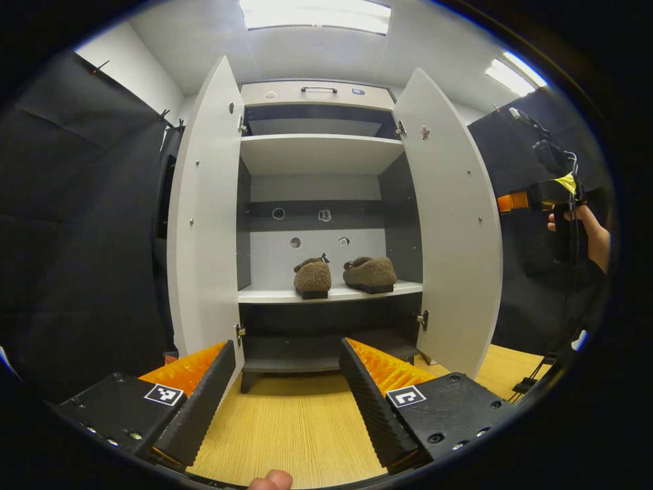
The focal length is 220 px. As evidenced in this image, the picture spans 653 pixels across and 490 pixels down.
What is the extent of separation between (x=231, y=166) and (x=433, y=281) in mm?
594

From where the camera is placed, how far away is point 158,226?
856 millimetres

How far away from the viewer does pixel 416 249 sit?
58.0cm

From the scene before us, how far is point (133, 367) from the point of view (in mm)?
499

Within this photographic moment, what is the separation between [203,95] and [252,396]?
84.4 centimetres

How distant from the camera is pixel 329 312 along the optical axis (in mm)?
741

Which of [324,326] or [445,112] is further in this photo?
[324,326]

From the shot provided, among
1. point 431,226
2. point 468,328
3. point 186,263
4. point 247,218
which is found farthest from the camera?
point 247,218

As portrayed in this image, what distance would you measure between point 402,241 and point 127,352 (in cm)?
118.9

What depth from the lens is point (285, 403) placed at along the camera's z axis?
44.0 centimetres

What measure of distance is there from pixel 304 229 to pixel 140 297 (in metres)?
0.814

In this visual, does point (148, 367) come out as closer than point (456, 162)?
No

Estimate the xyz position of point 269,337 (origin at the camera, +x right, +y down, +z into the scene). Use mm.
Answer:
(-181, 346, 640)

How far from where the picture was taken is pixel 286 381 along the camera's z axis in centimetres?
55.4

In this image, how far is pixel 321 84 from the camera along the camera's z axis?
0.554 m

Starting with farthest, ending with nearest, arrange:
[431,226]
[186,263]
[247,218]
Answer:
[247,218] > [431,226] > [186,263]

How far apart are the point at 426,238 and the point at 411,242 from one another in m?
0.089

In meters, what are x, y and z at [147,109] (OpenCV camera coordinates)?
(-0.958, -0.895, 0.664)

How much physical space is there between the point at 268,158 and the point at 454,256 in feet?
2.039

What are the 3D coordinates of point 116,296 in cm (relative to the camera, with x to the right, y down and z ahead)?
(-83.1, 23.8, 54.3)

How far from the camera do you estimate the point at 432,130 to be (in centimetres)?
41.6

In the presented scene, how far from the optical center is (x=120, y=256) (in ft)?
1.974

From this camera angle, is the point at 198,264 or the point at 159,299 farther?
the point at 159,299
